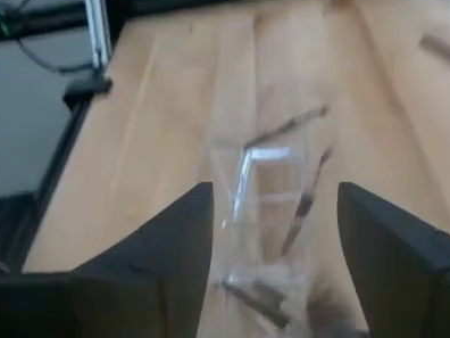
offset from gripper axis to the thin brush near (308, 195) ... right by 41 millimetres, down by 93 millimetres
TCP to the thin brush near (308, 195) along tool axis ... 165 millimetres
